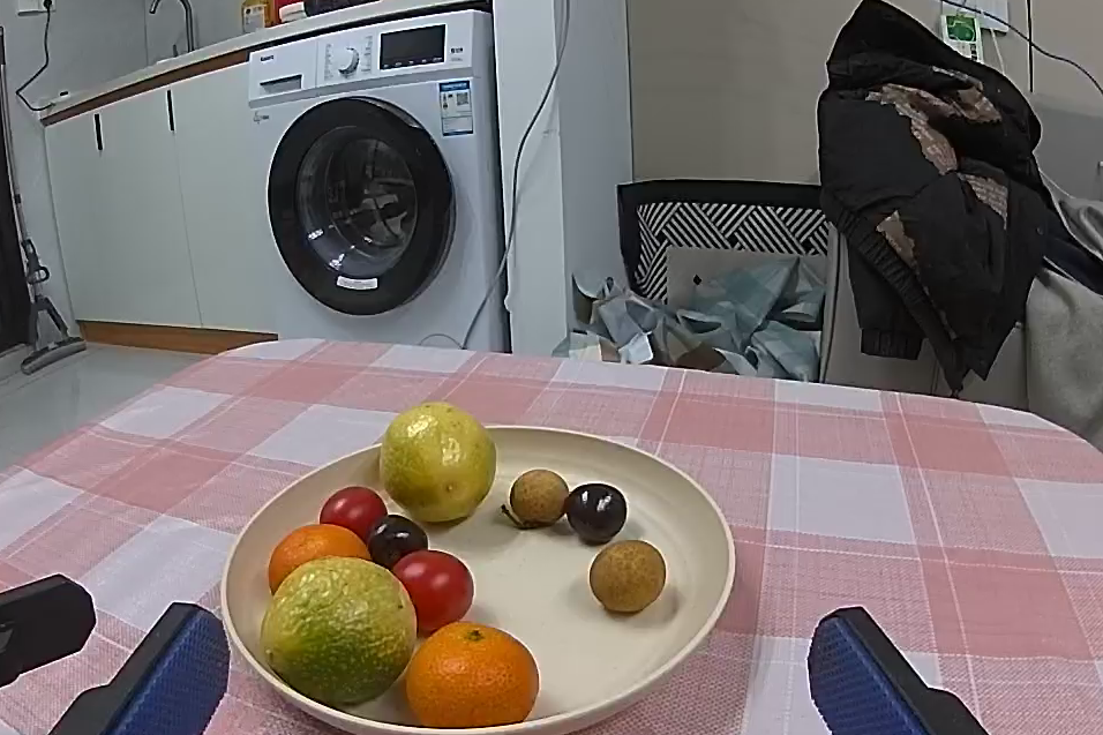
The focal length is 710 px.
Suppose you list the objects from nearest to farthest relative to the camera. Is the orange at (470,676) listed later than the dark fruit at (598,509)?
no
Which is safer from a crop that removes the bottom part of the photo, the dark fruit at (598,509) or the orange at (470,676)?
the dark fruit
